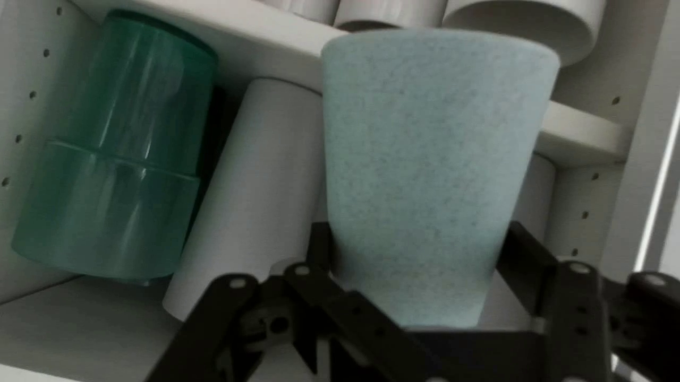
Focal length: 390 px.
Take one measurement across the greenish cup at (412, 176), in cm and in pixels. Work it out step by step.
Real size ≈ 6.7 cm
Endpoints: (326, 174), (522, 180)
Apparent size = √((522 - 326)² + (180 - 174)²) = 196 px
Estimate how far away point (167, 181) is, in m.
0.229
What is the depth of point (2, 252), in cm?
23.5
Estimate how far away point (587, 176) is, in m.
0.255
